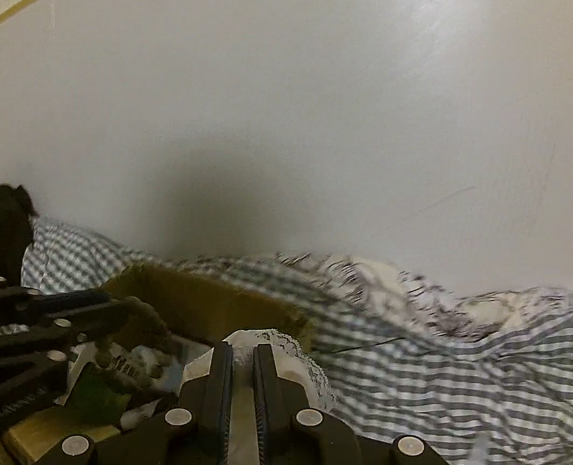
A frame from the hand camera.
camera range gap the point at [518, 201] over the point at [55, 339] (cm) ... 24
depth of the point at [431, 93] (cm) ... 33
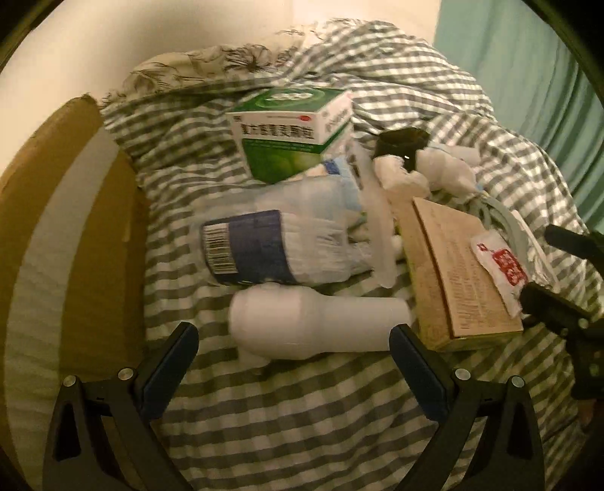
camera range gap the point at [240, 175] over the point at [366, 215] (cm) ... 7
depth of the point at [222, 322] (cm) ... 15
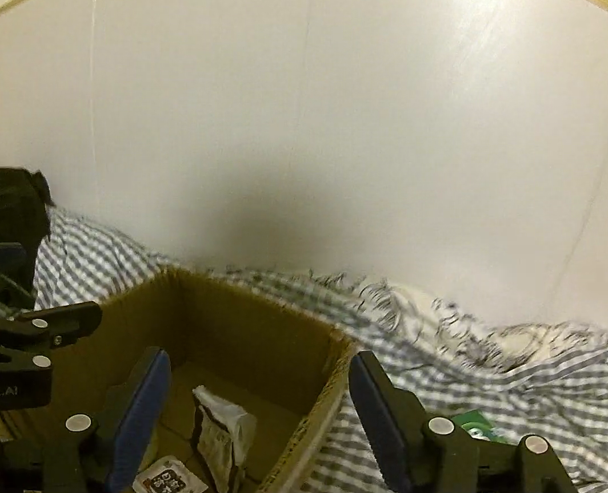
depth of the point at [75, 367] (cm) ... 26
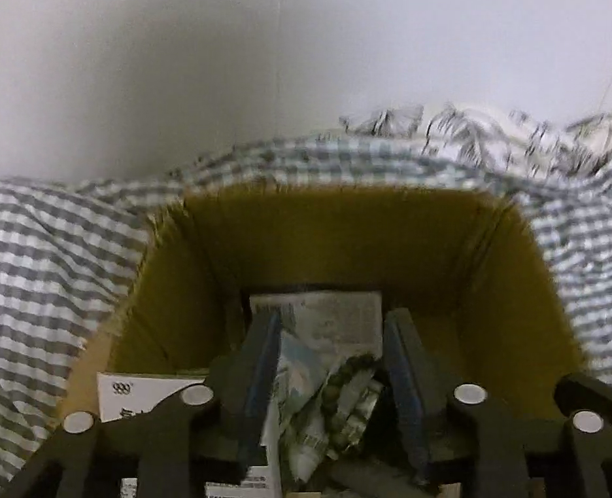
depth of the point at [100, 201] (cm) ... 34
